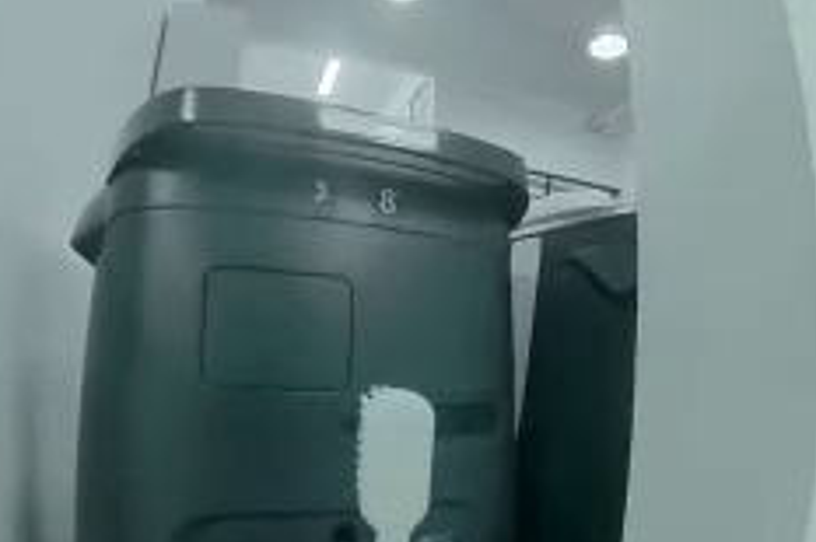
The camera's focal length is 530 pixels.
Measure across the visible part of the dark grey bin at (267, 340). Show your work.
Physical size ≈ 48.8 cm
Edges: (86, 371), (510, 367)
Apparent size = √((510 − 86)² + (371 − 367)²) = 424 px
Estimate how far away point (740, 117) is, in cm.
44.8
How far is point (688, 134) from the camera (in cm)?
51.9
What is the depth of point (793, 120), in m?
0.390
